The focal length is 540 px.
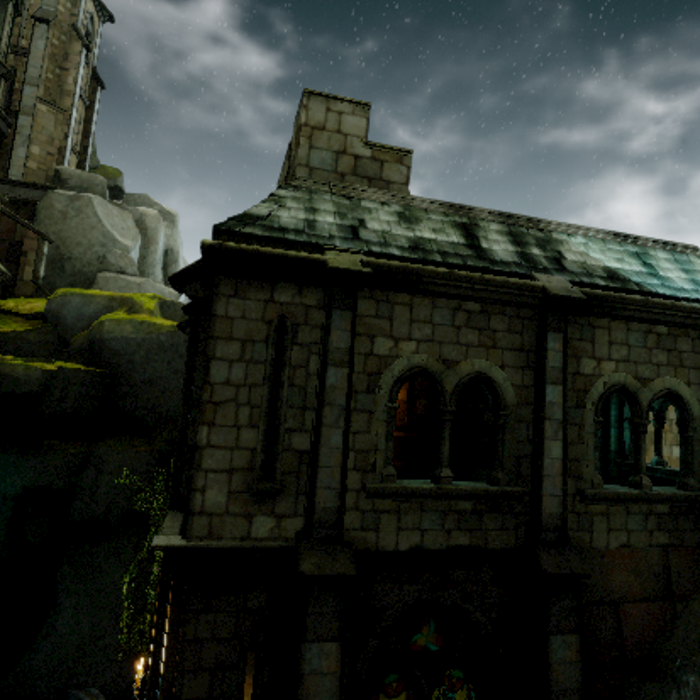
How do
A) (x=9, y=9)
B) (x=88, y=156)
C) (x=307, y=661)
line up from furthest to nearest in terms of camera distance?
(x=88, y=156) → (x=9, y=9) → (x=307, y=661)

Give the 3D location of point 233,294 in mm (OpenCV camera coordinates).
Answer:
(-1734, -862, 8202)

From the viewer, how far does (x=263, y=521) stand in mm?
8111

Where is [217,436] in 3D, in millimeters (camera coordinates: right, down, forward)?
(-1886, 1223, 8030)

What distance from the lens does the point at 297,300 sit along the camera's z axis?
8418 millimetres

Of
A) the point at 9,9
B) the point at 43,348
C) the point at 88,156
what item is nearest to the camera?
the point at 43,348

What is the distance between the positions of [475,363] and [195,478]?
15.2ft

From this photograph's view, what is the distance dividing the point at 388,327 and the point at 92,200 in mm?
25275

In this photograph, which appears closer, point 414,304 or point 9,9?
point 414,304

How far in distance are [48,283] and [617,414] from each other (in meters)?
26.3

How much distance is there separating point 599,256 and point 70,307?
1969 centimetres

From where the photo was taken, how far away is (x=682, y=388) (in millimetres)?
9814

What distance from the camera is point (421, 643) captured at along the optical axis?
1758cm

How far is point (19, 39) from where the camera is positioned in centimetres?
2920

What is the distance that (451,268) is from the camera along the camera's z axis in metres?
9.07

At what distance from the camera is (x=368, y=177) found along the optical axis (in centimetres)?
1031

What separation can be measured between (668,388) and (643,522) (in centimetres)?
243

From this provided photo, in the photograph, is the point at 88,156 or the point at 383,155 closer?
the point at 383,155

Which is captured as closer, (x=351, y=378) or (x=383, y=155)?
(x=351, y=378)

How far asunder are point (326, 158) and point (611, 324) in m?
6.09

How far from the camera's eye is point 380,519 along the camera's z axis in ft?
27.4

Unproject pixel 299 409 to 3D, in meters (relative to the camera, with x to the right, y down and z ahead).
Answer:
(-0.75, 0.87, 8.32)

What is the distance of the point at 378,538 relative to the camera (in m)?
8.34
